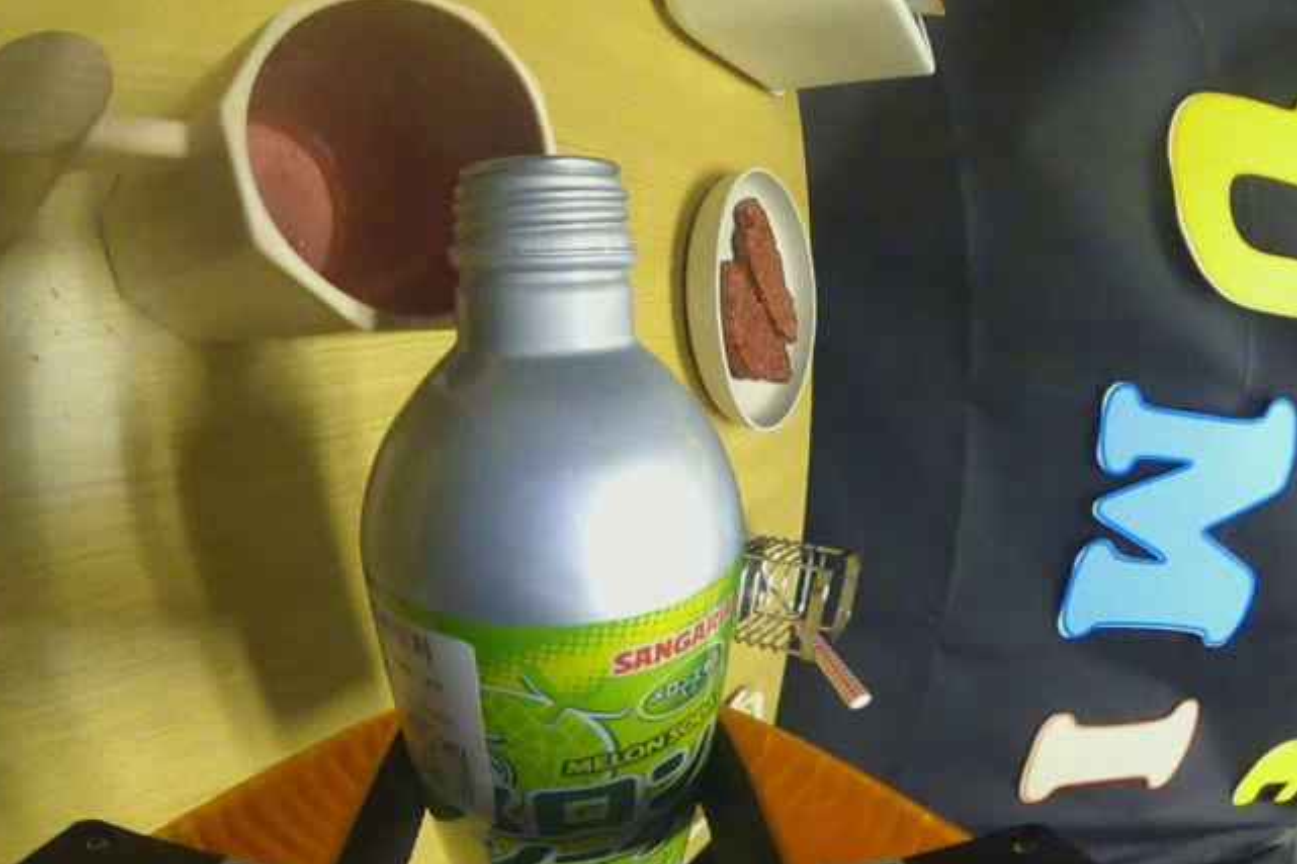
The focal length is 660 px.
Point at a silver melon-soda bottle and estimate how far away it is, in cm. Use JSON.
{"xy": [551, 521], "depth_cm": 8.3}
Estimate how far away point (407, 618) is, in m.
0.092
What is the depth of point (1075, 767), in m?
0.588
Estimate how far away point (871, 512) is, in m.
0.715
